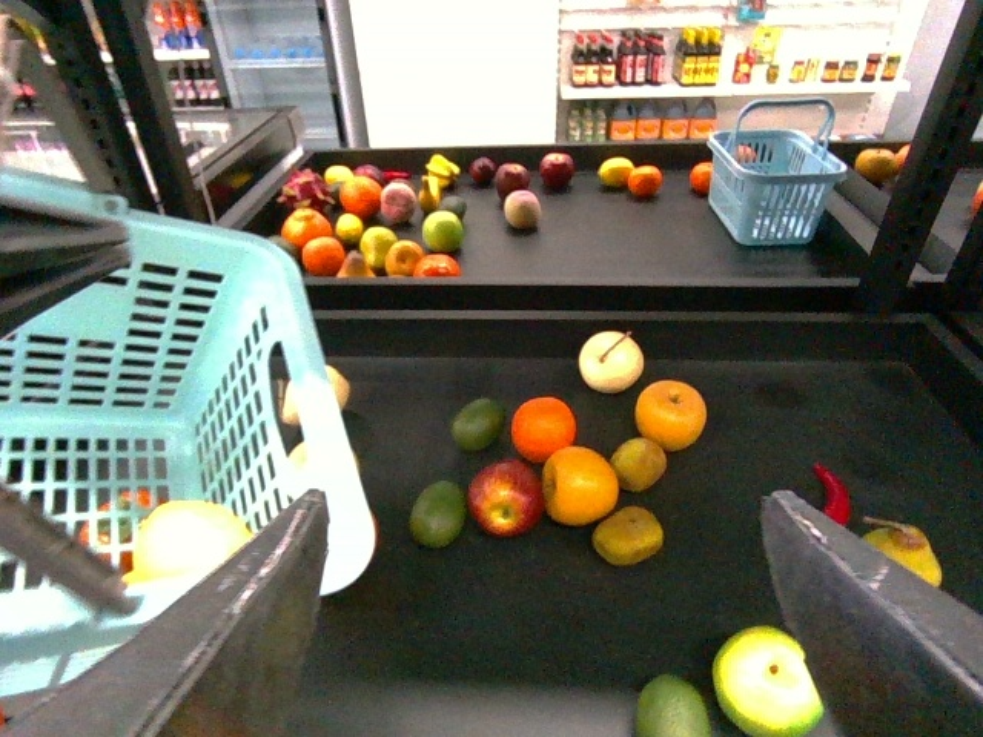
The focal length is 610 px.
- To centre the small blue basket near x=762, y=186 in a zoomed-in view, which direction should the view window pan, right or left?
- Right
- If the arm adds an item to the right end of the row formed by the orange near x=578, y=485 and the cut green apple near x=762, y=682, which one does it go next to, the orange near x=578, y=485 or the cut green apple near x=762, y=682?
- The cut green apple
